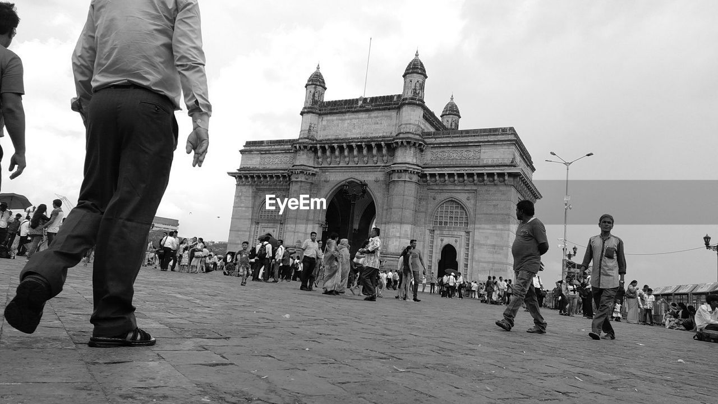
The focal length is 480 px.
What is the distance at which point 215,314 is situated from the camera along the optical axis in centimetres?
442

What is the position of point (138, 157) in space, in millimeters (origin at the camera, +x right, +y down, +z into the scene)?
(-1144, -232, 2484)

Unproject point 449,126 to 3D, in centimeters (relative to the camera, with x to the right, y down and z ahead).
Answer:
(738, -618, 3916)

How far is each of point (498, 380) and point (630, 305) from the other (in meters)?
19.3

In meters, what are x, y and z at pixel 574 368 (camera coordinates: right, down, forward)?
(1.49, 1.15, 3.31)

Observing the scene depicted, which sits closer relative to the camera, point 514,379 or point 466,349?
point 514,379

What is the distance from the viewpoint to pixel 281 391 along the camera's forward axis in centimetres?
183

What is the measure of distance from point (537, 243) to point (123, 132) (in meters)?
5.76

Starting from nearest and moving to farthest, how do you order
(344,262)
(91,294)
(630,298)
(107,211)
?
(107,211) < (91,294) < (344,262) < (630,298)

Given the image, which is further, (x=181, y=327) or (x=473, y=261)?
(x=473, y=261)

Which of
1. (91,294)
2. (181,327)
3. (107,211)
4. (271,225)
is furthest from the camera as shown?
(271,225)

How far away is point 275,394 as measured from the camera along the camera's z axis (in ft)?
5.87

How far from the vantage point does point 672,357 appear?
17.1 feet

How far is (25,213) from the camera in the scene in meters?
17.2

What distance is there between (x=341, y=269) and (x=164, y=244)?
9.70 m

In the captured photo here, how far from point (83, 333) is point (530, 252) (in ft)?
18.6

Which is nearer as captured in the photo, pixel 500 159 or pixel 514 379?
pixel 514 379

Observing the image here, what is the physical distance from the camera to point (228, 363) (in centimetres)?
223

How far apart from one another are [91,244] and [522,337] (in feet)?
15.4

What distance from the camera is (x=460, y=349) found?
3.68 m

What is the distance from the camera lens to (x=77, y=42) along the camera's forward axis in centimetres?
285

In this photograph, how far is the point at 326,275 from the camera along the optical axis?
12562 mm

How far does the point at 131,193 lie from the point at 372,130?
99.6ft
